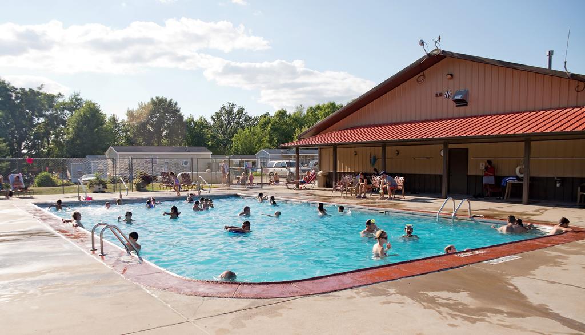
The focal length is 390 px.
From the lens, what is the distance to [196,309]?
4234 mm

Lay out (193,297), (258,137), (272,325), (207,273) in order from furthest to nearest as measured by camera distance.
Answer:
(258,137), (207,273), (193,297), (272,325)

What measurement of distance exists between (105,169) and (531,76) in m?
37.8

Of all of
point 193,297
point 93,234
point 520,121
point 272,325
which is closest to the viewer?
point 272,325

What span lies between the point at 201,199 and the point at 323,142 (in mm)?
7382

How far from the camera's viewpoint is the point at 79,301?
4500mm

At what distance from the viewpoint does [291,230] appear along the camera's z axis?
1266cm

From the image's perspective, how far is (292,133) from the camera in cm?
7631

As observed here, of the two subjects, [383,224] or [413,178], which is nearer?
[383,224]

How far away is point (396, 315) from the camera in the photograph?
13.2 feet

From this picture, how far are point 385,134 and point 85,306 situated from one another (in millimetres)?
16215

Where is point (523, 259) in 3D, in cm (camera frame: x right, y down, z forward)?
(380, 153, 642)

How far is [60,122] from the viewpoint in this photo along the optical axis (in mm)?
68062

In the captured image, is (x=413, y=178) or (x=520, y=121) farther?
(x=413, y=178)

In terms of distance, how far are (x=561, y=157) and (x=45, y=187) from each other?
28.5 m

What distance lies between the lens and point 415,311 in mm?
4137

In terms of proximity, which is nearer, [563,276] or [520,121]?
[563,276]

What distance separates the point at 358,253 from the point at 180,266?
430 centimetres

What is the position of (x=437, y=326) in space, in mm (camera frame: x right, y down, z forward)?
(1406, 1541, 3766)

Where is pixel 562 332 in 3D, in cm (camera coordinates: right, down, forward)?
(252, 154, 364)

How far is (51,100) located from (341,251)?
240ft

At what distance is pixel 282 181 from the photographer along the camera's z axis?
103 ft

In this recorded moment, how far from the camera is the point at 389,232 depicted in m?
11.7
